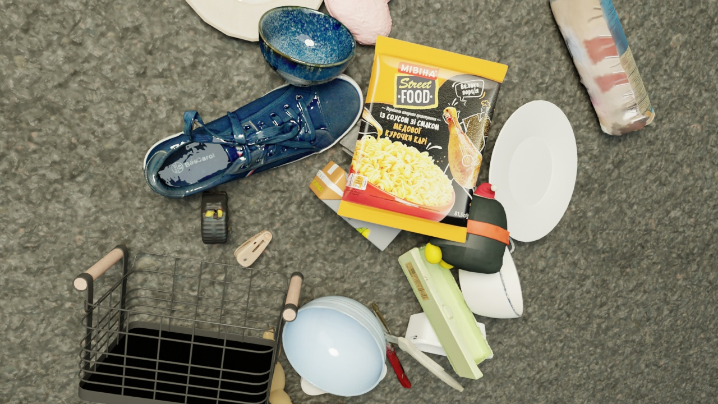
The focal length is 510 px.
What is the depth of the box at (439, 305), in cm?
72.4
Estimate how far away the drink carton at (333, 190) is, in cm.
70.7
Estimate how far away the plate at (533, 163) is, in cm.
76.6
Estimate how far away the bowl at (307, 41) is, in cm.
60.7
